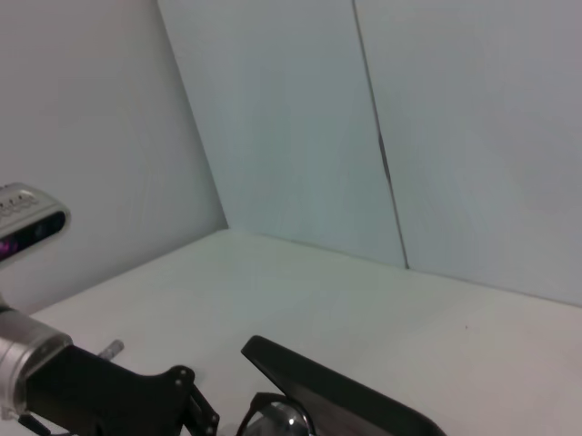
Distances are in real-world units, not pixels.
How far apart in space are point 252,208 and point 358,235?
0.782 feet

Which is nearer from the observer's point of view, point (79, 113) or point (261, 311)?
point (261, 311)

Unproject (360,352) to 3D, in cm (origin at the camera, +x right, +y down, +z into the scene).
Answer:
(5.7, 12.0, 49.8)

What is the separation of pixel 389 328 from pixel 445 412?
0.128 meters

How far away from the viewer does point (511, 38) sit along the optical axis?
437mm

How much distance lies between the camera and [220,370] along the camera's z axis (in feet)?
1.722

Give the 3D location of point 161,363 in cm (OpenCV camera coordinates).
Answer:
(-13.8, 14.6, 56.2)

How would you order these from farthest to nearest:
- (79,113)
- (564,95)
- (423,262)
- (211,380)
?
1. (79,113)
2. (423,262)
3. (211,380)
4. (564,95)

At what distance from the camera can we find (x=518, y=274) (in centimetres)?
51.4

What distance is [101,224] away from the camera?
847mm

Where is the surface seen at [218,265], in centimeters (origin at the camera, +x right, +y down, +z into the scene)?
(-11.3, 6.6, 79.3)

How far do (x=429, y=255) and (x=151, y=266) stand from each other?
455mm

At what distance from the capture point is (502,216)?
0.503 meters

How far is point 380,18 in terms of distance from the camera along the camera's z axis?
53.2 cm

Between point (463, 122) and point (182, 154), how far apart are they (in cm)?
53.8

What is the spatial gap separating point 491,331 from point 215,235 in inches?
21.88

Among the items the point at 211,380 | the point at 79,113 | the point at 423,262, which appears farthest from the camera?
the point at 79,113

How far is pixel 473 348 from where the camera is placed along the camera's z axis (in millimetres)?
467

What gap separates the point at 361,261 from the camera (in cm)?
68.3

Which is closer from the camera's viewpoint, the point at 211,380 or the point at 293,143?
the point at 211,380

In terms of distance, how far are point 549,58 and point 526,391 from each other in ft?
0.815

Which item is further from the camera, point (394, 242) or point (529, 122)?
point (394, 242)

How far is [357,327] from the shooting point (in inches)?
21.26
